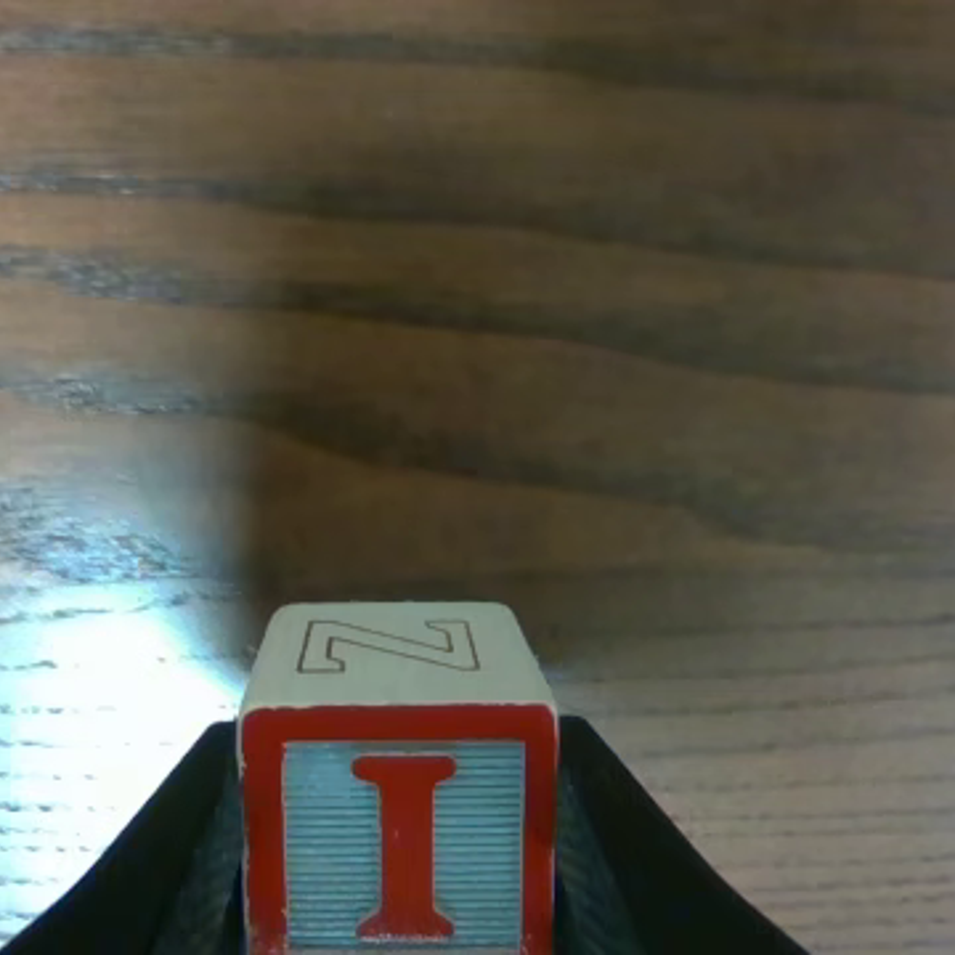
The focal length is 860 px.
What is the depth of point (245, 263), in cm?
10.2
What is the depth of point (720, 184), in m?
0.101
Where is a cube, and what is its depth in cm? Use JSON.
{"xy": [401, 712], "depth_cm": 7.8}
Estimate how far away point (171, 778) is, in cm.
8.0
